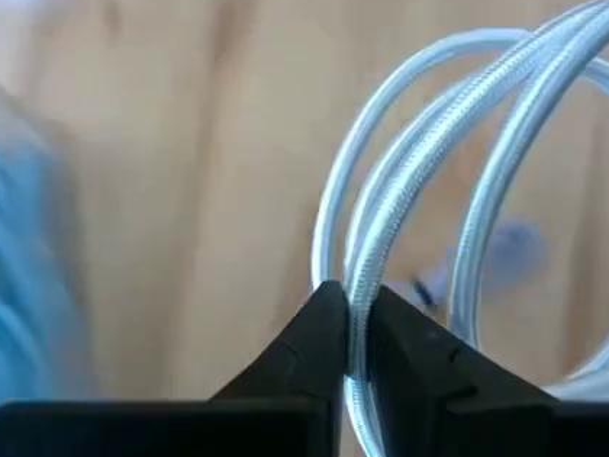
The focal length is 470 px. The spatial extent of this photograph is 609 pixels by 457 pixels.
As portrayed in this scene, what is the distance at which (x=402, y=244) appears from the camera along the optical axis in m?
0.223

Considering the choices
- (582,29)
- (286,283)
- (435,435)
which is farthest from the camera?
(286,283)

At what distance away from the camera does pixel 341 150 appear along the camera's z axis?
8.96 inches

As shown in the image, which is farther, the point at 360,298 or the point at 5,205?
the point at 5,205

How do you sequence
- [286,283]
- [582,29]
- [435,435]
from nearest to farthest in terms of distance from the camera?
[435,435]
[582,29]
[286,283]

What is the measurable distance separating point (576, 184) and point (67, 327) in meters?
0.258

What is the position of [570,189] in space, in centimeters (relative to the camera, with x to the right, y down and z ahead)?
(12.4, -1.8, 21.5)

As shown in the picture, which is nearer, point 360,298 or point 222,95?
point 360,298

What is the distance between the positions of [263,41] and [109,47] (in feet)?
0.275

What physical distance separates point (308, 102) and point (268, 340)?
119 mm

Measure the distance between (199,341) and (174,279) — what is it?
3.3 centimetres

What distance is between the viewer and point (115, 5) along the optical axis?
25.2 cm

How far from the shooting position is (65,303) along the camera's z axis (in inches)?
9.46

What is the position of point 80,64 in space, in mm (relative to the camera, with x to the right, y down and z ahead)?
(-120, -88, 251)

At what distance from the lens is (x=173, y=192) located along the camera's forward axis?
239 millimetres

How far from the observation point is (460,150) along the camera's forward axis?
222 mm

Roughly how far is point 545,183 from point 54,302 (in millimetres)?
249

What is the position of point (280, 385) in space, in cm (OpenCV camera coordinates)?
(-0.3, 2.1, 6.3)

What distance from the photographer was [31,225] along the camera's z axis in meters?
0.244

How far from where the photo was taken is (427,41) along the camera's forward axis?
0.229 metres

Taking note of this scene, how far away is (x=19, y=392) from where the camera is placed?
0.234 meters
